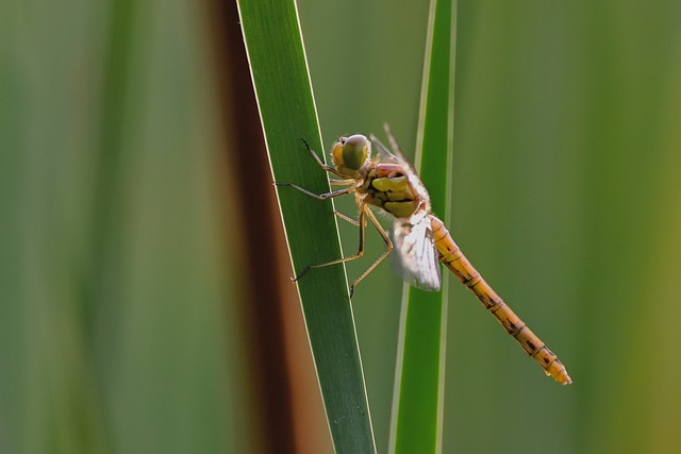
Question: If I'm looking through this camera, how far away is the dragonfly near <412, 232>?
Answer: 11.6 centimeters

